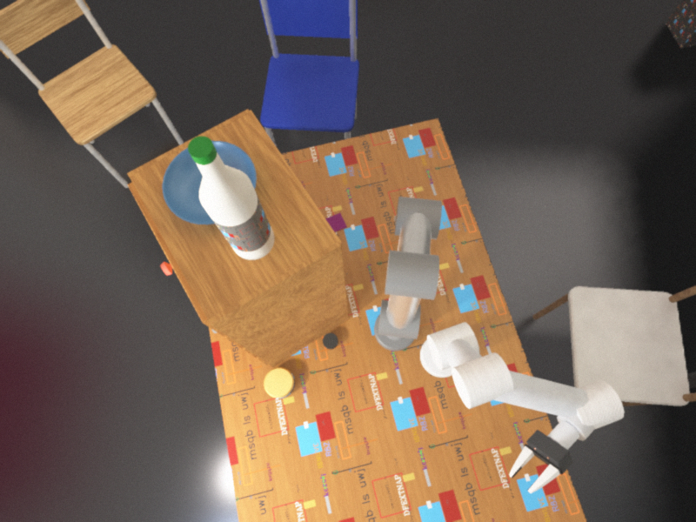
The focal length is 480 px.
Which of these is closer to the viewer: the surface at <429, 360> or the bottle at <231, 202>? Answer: The bottle at <231, 202>
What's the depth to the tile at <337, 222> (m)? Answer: About 1.54 m
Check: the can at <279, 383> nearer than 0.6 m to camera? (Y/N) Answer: N
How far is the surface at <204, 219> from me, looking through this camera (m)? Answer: About 0.85 m
